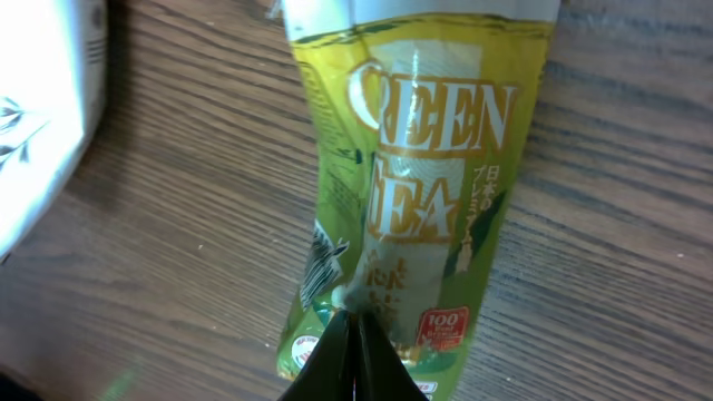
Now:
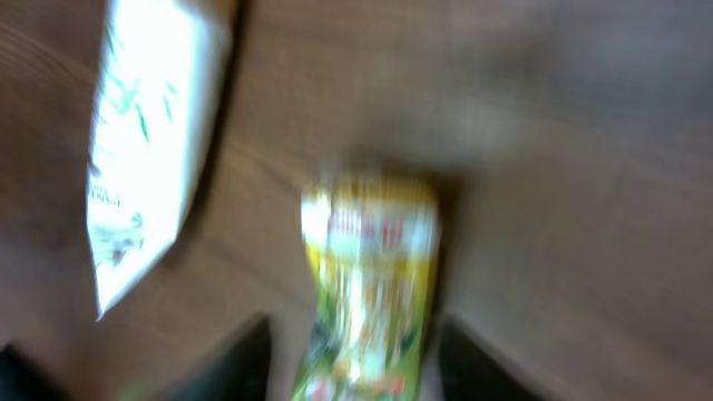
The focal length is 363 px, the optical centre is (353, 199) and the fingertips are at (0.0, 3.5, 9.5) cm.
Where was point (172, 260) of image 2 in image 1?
[103, 189]
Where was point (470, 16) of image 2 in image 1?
out of view
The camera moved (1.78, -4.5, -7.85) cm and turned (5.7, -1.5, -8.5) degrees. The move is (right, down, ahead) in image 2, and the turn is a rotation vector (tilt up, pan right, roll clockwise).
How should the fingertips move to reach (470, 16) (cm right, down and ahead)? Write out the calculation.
Same point in image 1: out of view, so can't triangulate
Depth ≈ 14.6 cm
Right of the camera = (x − centre x) × depth / focal length = (470 − 353) × 14.6 / 363 = 4.7 cm
Down from the camera = (y − centre y) × depth / focal length = (16 − 199) × 14.6 / 363 = -7.4 cm
Offset = (right, down, depth) − fingertips = (4.7, -7.4, 14.6) − (0.0, 3.5, 9.5) = (4.7, -10.9, 5.1) cm
Between the fingers? no
